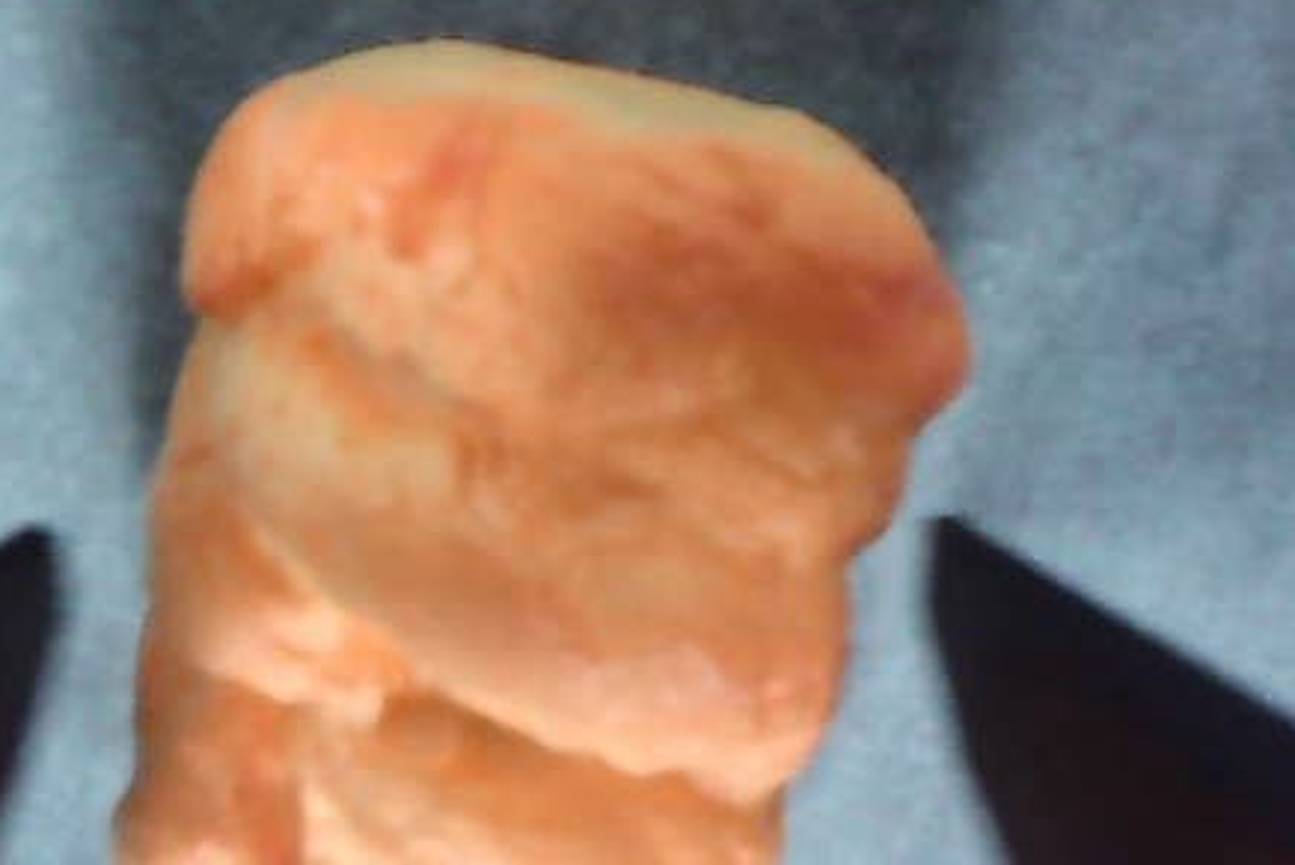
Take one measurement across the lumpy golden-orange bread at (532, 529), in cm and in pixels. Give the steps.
Actual size ≈ 5.1 cm
Endpoints: (155, 482), (841, 568)
Size in pixels = √((841 − 155)² + (568 − 482)²) = 691 px
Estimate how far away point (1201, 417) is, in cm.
12.7
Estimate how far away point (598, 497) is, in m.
0.087
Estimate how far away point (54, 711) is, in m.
0.150
